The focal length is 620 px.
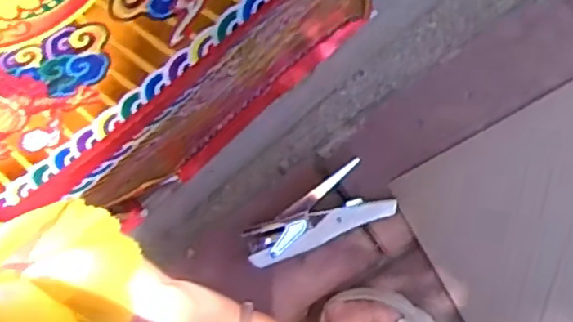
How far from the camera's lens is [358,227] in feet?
2.162

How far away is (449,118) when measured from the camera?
665 millimetres

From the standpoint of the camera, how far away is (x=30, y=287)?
0.316 metres

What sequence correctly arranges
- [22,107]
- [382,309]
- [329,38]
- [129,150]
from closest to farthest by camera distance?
[22,107]
[129,150]
[329,38]
[382,309]

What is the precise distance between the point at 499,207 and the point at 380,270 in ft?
0.469

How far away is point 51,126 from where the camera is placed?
1.012 ft

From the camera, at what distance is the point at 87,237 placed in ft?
0.952

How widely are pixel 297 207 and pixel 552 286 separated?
0.917ft

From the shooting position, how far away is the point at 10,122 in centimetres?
29.3

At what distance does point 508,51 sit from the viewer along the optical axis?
0.654 metres

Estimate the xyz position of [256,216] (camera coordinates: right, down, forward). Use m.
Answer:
(-0.034, 0.063, 0.689)

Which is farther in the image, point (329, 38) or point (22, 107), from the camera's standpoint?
point (329, 38)

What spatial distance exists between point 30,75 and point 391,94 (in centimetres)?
45.7

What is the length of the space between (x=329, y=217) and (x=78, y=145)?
36.6cm

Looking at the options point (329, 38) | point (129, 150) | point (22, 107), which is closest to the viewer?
point (22, 107)

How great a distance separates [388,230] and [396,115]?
4.86 inches

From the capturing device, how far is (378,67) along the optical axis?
0.668m

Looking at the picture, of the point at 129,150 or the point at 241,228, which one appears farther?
the point at 241,228

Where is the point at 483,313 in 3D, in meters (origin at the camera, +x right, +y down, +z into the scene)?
(0.211, 0.163, 0.650)

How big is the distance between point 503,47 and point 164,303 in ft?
1.568

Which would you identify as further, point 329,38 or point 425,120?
point 425,120

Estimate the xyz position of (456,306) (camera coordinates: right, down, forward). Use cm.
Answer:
(18.2, 15.6, 65.2)

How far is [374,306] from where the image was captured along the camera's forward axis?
0.639 meters
